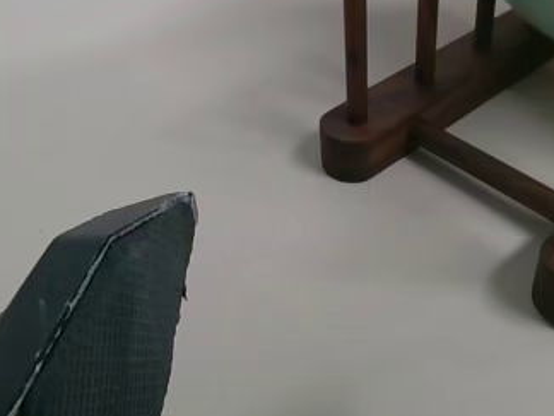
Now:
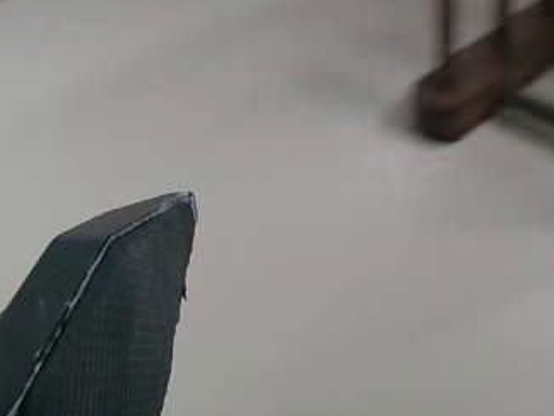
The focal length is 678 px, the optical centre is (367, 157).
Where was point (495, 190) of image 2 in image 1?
[397, 239]
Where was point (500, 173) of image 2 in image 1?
[405, 220]
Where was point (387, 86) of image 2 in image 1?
[303, 117]
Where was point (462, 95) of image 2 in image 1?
[374, 132]
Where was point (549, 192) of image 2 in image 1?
[454, 244]
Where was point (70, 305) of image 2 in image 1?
on the gripper
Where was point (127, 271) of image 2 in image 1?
on the gripper
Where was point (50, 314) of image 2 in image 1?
on the gripper
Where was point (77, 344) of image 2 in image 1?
on the gripper
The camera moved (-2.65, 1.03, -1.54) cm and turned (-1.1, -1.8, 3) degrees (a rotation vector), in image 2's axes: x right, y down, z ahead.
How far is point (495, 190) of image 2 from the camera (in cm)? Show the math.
Match in image 1: (397, 239)
Lens distortion: small
Without the rotation = (397, 239) rotated by (1.1, 1.8, -3) degrees = (422, 224)
Shift in x = 422 − 495 = -73 px
Pixels from centre = 422 − 367 = 55 px
Depth = (focal length × move right − pixels from centre × move ahead) ÷ shift = (678 × (-2.65) − 55 × (-1.54)) ÷ (-73) = (-1796.7 − (-84.7)) ÷ (-73) = -1712 ÷ (-73) = 23.5 cm
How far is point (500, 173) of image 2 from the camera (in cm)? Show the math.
Match in image 1: (405, 220)
Lens distortion: small
Without the rotation = (405, 220) rotated by (1.1, 1.8, -3) degrees = (429, 204)
Shift in x = 429 − 500 = -71 px
Pixels from centre = 429 − 367 = 62 px
Depth = (focal length × move right − pixels from centre × move ahead) ÷ shift = (678 × (-2.65) − 62 × (-1.54)) ÷ (-71) = (-1796.7 − (-95.48)) ÷ (-71) = -1701.22 ÷ (-71) = 24.0 cm
